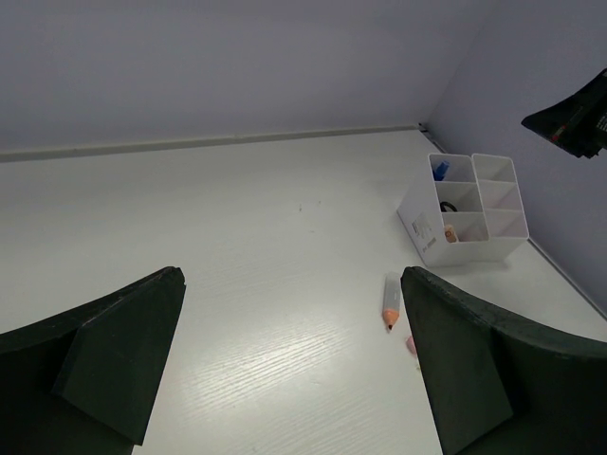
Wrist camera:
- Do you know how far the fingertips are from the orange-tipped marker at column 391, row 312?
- 43.0 centimeters
